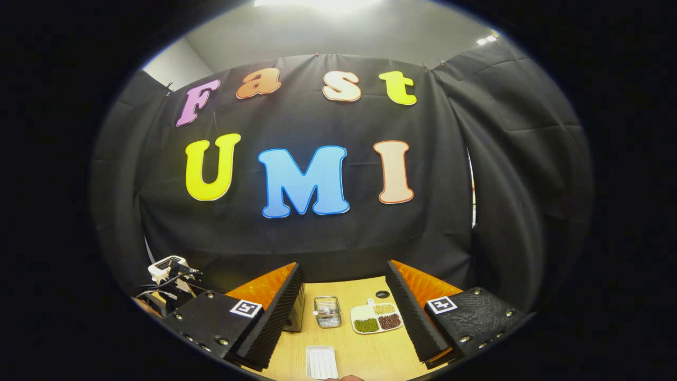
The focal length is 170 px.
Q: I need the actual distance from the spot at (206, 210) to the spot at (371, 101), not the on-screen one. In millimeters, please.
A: 936 millimeters
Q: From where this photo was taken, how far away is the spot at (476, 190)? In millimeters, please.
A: 605 millimeters
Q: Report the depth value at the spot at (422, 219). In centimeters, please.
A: 71.2 centimeters
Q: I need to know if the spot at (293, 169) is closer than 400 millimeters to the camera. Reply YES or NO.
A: NO
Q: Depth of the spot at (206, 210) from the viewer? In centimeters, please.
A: 55.7 centimeters
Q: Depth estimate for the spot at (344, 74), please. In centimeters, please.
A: 65.6 centimeters
